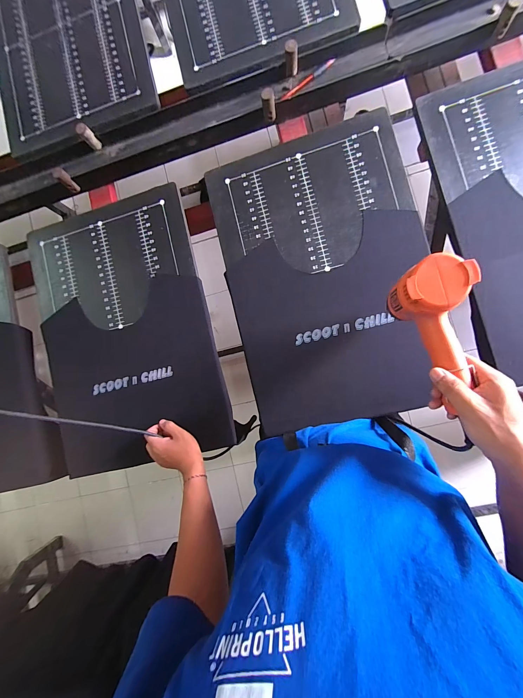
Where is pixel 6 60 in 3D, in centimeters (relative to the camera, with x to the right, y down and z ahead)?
(-66.6, -75.2, 70.6)

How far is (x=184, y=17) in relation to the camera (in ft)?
2.079

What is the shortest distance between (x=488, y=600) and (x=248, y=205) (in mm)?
663

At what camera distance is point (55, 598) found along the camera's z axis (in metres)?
1.122

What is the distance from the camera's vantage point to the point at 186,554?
16.96 inches

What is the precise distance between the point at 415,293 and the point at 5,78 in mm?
1117

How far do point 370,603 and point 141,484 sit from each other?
185.8cm

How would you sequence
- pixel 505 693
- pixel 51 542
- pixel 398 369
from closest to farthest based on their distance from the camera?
pixel 505 693
pixel 398 369
pixel 51 542

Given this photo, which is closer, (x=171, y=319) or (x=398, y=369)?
(x=398, y=369)

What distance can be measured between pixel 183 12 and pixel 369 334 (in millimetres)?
861

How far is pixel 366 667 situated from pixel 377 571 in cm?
7.2

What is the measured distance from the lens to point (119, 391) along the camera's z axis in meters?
0.625

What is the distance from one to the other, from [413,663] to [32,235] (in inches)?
37.67

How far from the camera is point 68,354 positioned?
2.162 ft

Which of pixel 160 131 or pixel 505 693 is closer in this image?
pixel 505 693

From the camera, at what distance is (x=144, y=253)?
0.619 meters

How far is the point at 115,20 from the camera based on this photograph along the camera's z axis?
0.665 meters

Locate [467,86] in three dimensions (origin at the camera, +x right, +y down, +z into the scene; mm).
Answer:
(411, -523, 539)

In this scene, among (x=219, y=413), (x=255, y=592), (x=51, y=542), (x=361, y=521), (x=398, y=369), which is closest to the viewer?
(x=255, y=592)

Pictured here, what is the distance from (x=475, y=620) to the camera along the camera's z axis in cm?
18.6

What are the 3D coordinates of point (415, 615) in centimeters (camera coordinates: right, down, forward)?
(11.1, 19.3, 19.6)

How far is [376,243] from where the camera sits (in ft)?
1.790

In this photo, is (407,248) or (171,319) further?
(171,319)
